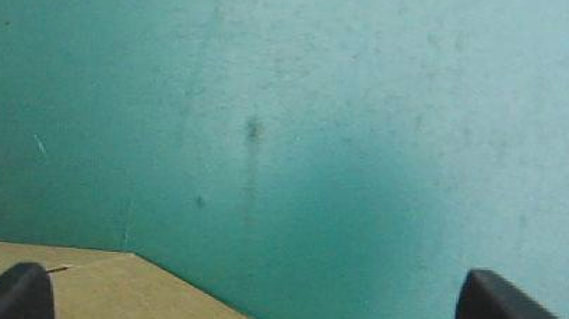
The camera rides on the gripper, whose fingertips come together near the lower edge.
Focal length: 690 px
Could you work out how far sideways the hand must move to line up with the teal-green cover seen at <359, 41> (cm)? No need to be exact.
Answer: 5 centimetres right.
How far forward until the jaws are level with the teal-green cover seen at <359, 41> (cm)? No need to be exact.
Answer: 18 centimetres.
